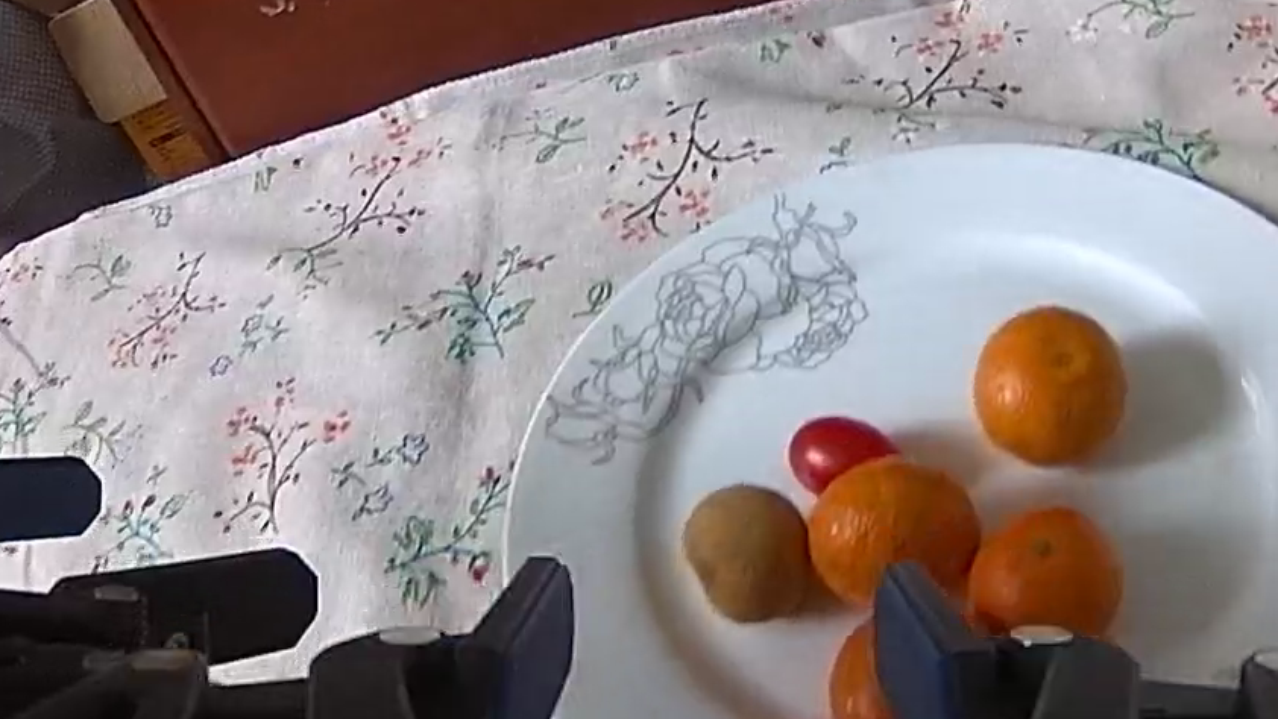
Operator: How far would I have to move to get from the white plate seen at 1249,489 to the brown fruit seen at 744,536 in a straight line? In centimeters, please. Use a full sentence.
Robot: distance from the white plate seen at 1249,489 to the brown fruit seen at 744,536 is roughly 11.0 cm
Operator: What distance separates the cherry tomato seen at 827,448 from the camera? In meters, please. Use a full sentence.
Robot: The estimated depth of the cherry tomato seen at 827,448 from the camera is 0.245 m.
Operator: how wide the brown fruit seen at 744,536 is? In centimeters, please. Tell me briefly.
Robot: The brown fruit seen at 744,536 is roughly 2.5 cm across.
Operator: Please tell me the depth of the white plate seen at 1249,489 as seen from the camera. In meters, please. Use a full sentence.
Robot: From where the picture was taken, the white plate seen at 1249,489 is about 0.223 m away.
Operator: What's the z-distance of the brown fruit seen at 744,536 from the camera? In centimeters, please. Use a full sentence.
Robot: The camera is separated from the brown fruit seen at 744,536 by 22.6 cm.
